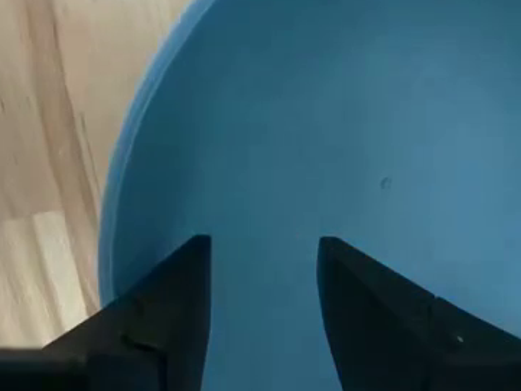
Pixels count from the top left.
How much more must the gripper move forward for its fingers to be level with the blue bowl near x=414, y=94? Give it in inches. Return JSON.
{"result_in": 1.9}

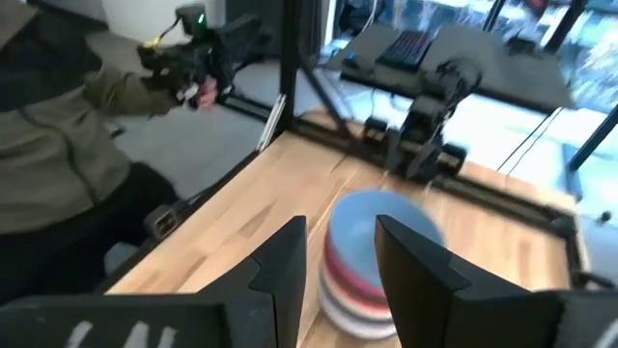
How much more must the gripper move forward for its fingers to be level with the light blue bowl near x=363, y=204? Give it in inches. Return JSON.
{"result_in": 11.7}

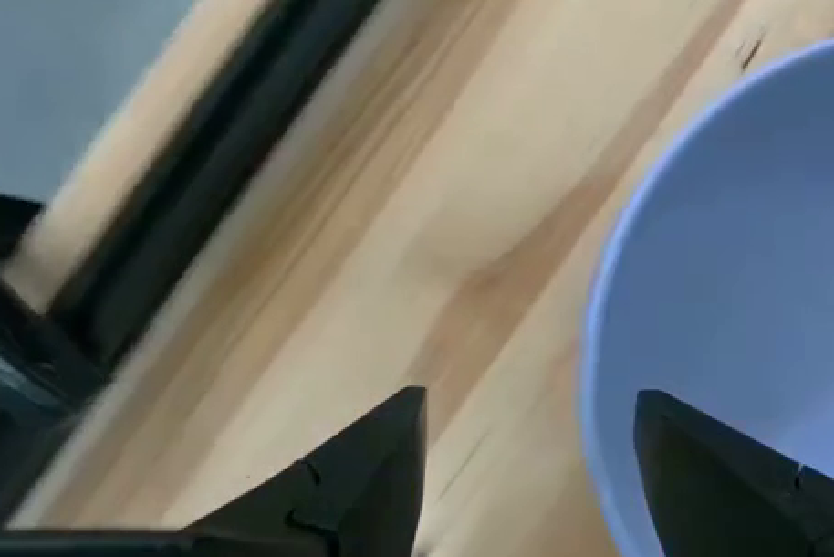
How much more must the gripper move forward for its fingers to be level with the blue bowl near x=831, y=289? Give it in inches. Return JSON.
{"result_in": 2.8}

